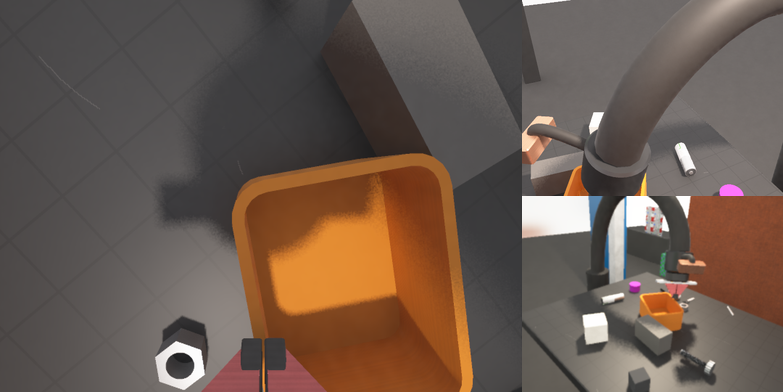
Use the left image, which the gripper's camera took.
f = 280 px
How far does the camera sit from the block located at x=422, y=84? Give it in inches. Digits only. 4.6
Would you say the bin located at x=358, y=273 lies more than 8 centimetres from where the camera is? yes
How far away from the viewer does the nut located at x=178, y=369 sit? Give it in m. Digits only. 0.166
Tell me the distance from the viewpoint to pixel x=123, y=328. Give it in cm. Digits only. 16.8
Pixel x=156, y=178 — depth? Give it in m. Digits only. 0.162
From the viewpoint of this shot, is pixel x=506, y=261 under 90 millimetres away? no
